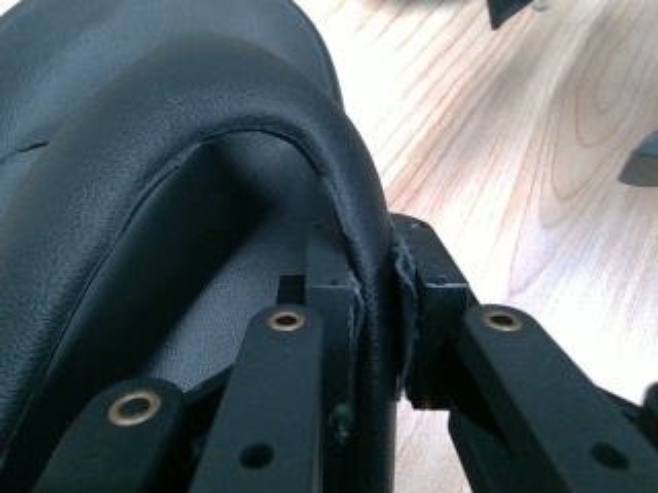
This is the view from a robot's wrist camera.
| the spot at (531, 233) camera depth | 163 mm |
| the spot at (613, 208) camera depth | 176 mm |
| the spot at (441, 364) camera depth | 76 mm |
